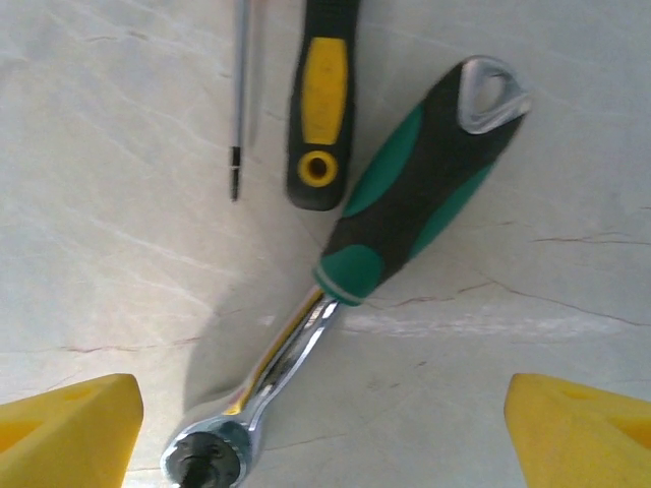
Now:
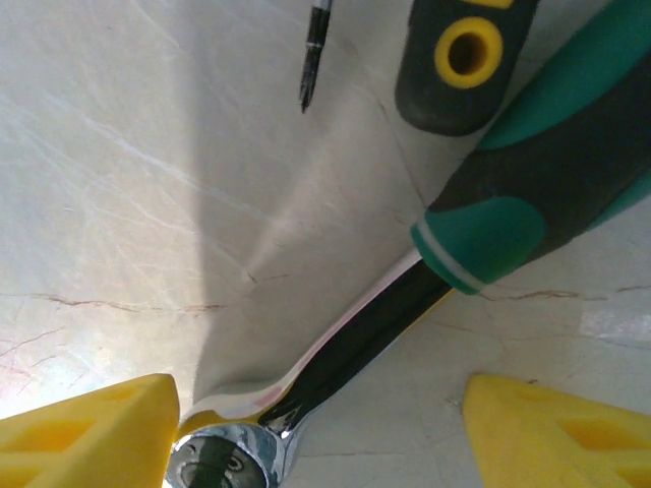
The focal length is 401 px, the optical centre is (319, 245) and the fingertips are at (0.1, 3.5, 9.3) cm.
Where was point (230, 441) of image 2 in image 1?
[211, 434]
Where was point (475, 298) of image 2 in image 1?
[367, 309]
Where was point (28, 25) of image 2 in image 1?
[52, 166]
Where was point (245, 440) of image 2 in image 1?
[222, 431]
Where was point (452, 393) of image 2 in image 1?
[371, 380]
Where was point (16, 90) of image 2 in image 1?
[44, 206]
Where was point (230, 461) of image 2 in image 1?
[213, 450]
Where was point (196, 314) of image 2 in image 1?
[180, 347]
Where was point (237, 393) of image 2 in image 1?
[214, 400]
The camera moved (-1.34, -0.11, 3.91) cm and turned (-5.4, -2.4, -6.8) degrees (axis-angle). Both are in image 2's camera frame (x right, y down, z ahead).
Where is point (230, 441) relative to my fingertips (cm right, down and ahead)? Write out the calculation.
In image 1: (211, 434)
Lens distortion: small
Corrected for the turn = (211, 434) rotated by (5.4, 2.4, 6.8) degrees = (214, 376)
Disparity in y = 376 - 441 = -65 px
Pixels from centre = 376 - 245 = 131 px
Depth = (focal length × move down - pixels from centre × move ahead) / disparity = (401 × (-0.11) - 131 × 3.91) / (-65) = (-44.11 - 512.21) / (-65) = -556.32 / (-65) = 8.6 cm
Right of the camera = (x - centre x) × depth / focal length = (230 - 319) × 8.6 / 401 = -1.9 cm
Down from the camera = (y - centre y) × depth / focal length = (441 - 245) × 8.6 / 401 = 4.2 cm
Offset = (right, down, depth) - fingertips = (-1.9, 4.2, 8.6) - (0.1, 3.5, 9.3) = (-2.0, 0.7, -0.7) cm
Would closing now pinch that exact spot? maybe
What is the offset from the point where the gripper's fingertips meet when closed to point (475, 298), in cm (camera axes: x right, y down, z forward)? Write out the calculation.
In image 1: (367, 309)
Lens distortion: small
Corrected for the turn = (367, 309) rotated by (5.4, 2.4, 6.8) degrees = (378, 277)
Disparity in x = 378 - 475 = -97 px
Pixels from centre = 378 - 319 = 59 px
Depth = (focal length × move right - pixels from centre × move ahead) / disparity = (401 × (-1.34) - 59 × 3.91) / (-97) = (-537.34 - 230.69) / (-97) = -768.03 / (-97) = 7.9 cm
Right of the camera = (x - centre x) × depth / focal length = (475 - 319) × 7.9 / 401 = 3.1 cm
Down from the camera = (y - centre y) × depth / focal length = (298 - 245) × 7.9 / 401 = 1.0 cm
Offset = (right, down, depth) - fingertips = (3.1, 1.0, 7.9) - (0.1, 3.5, 9.3) = (3.0, -2.5, -1.4) cm
Would closing now pinch that exact spot? no
